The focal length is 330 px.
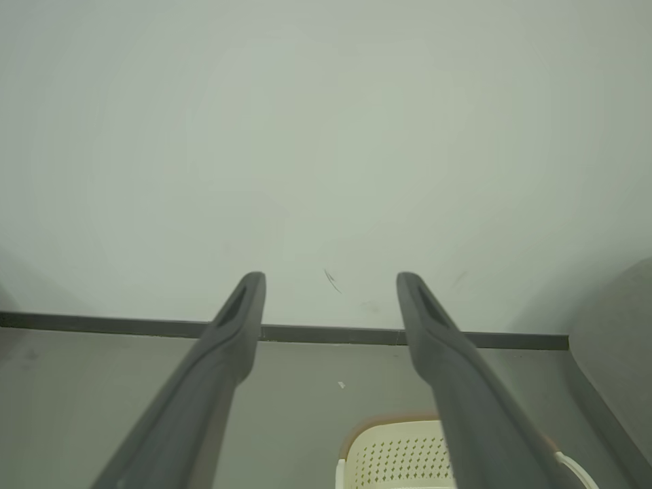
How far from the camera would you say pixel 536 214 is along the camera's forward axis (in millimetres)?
560

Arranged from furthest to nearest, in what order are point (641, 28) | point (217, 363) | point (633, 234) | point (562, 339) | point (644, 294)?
point (562, 339) > point (633, 234) > point (644, 294) > point (641, 28) > point (217, 363)

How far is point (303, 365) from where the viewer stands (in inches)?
26.79

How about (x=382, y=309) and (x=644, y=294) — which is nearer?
(x=644, y=294)

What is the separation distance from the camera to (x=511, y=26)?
16.41 inches

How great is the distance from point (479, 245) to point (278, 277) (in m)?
0.38

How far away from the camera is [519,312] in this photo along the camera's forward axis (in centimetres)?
68.2

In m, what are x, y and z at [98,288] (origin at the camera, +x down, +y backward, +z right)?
(0.091, -0.692, -0.467)

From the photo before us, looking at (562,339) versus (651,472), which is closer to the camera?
(651,472)

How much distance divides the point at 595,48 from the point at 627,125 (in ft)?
0.45

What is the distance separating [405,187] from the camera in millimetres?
547

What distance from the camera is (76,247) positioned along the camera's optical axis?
2.107 feet

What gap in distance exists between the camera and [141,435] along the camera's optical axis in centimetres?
5.7

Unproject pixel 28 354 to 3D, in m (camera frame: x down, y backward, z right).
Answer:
(0.222, -0.665, -0.597)

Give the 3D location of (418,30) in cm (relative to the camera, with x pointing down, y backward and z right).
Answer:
(-28.6, -42.8, 12.4)

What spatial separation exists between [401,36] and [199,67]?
286 millimetres

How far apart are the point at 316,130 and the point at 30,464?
26.33 inches

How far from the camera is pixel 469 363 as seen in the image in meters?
0.07

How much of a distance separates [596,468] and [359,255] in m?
0.53

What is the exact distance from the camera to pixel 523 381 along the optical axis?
0.66 m

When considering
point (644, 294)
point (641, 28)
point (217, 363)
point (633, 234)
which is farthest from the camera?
point (633, 234)

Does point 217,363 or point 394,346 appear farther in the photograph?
point 394,346

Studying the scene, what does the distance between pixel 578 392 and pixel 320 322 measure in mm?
534
